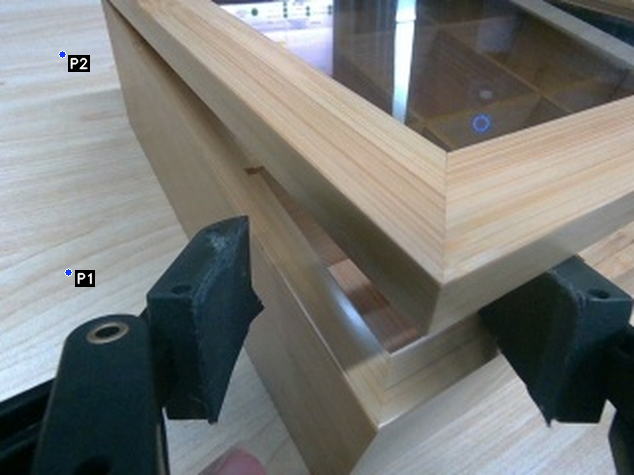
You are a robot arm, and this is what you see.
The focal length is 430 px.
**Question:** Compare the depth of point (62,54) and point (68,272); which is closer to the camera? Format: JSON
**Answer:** {"value": "point (68,272)"}

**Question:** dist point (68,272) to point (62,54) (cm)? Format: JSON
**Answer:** {"value_cm": 19.9}

